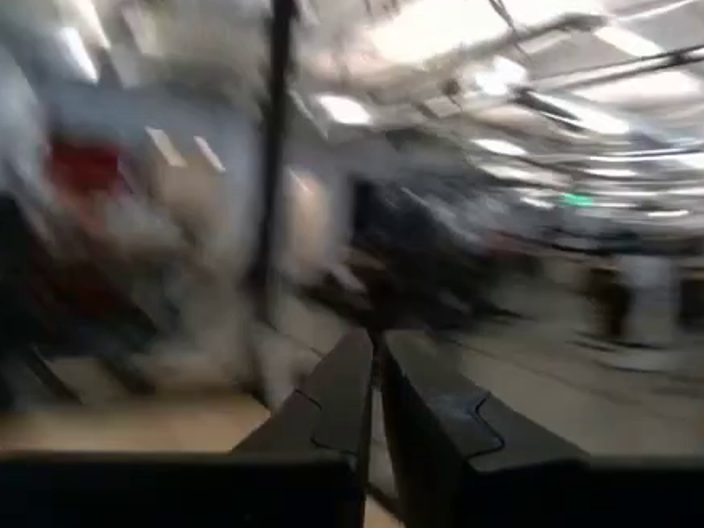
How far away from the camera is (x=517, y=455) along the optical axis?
0.194 feet

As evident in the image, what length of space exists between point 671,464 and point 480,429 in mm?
30

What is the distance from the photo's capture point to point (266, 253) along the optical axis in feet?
2.65

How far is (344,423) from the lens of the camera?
0.07 m

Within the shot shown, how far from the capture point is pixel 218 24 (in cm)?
334.7

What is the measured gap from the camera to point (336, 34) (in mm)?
3419

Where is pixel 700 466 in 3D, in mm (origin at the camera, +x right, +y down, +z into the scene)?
(24, 14, 37)

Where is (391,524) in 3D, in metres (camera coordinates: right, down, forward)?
(0.039, 0.261, 0.516)

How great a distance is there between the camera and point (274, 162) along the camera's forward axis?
2.568 feet

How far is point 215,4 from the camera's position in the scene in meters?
3.32

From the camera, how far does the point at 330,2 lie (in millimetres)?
3379

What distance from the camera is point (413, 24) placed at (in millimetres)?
3329

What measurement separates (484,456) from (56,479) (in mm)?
45

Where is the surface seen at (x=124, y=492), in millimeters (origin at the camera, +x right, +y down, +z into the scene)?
(-15, 15, 34)
